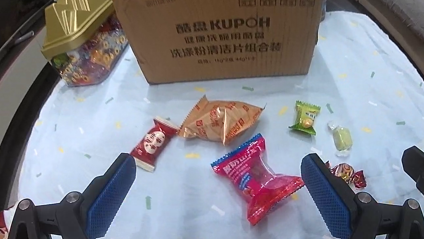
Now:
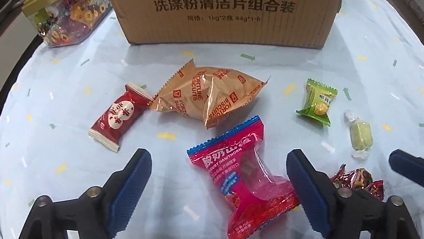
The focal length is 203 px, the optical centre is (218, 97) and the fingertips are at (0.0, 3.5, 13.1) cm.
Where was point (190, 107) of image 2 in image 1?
[209, 132]
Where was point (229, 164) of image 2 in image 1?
[243, 168]
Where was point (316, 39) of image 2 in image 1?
[300, 67]
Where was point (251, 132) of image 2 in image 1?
[256, 145]
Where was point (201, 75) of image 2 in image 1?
[216, 108]
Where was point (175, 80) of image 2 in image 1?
[195, 112]
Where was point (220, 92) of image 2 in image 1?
[232, 119]
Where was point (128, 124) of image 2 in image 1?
[160, 149]
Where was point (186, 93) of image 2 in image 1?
[206, 122]
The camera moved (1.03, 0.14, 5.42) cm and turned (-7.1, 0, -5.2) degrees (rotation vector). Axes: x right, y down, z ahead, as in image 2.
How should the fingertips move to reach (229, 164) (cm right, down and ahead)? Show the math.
In image 1: (243, 168)
Lens distortion: too large to triangulate
Depth by eye: about 11.7 cm
Right of the camera: about 0.7 cm
Down from the camera: about 4.0 cm
From the fingertips = (right, down, depth) - fingertips = (0.7, 4.0, 11.7) - (0.0, 3.5, 13.1) = (0.7, 0.5, -1.4) cm
Between the fingers? yes
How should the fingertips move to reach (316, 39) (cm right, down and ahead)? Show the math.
In image 1: (300, 67)
Lens distortion: too large to triangulate
Depth by eye: about 19.2 cm
Right of the camera: about 10.5 cm
Down from the camera: about -6.2 cm
From the fingertips = (right, down, depth) - fingertips = (10.5, -6.2, 19.2) - (0.0, 3.5, 13.1) = (10.5, -9.7, 6.1) cm
Between the fingers? no
